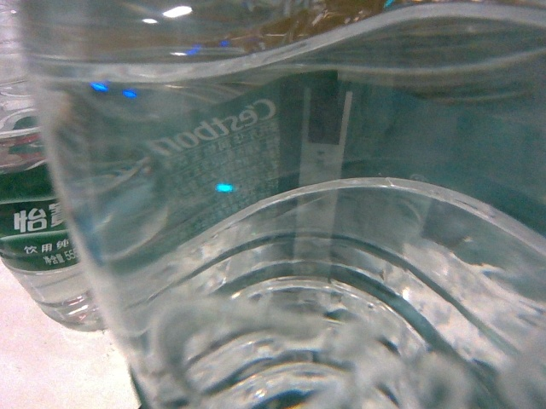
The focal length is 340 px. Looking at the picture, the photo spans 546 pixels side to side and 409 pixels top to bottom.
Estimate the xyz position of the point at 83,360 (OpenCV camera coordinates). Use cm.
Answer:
(-10.8, 8.0, 18.6)

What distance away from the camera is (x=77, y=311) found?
0.617 feet

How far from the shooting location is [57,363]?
185 mm

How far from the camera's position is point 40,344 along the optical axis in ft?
0.63

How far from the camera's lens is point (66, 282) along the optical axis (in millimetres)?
169

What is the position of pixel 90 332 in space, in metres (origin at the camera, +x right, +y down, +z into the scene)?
(-0.111, 0.069, 0.198)

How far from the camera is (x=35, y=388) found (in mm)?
175

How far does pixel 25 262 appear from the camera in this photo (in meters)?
0.15

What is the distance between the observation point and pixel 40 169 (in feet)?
0.42

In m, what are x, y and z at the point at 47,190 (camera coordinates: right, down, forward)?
(-0.093, -0.010, 0.135)

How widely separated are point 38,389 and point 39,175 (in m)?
0.12

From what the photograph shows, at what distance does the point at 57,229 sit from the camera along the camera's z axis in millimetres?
145

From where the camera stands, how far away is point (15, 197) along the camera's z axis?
0.13 metres
